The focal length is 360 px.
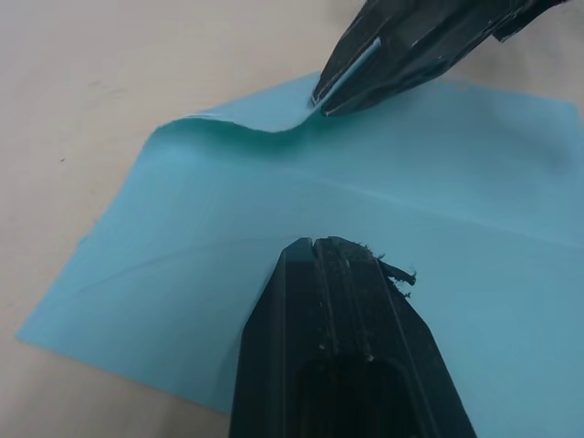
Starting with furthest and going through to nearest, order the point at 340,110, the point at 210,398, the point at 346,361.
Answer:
the point at 340,110 > the point at 210,398 > the point at 346,361

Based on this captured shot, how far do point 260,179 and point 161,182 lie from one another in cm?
3.1

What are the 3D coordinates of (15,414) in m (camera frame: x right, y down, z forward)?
(-0.063, 0.044, 0.080)

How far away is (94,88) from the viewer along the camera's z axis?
0.457ft

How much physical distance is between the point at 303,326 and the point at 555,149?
0.388ft

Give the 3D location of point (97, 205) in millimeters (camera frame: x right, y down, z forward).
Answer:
(-59, -4, 107)

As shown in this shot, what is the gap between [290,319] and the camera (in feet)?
0.198

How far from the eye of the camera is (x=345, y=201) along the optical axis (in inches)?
4.38

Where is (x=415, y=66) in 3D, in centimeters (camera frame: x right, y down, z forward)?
(3.3, -4.1, 9.7)

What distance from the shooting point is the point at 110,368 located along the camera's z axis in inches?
3.25

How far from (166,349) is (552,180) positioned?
0.422 ft

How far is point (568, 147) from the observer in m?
0.124

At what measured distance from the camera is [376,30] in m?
0.095

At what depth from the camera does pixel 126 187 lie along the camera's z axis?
0.110 m

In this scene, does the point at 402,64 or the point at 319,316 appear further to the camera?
the point at 402,64

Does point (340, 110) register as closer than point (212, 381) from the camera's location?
No

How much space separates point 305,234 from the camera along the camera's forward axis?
4.16 inches

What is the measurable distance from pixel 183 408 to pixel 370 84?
9.4 centimetres

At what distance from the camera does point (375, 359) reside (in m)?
0.056

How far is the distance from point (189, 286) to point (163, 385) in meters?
0.024

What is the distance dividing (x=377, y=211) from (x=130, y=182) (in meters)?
0.077

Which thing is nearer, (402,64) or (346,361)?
(346,361)

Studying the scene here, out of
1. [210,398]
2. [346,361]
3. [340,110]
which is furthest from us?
[340,110]
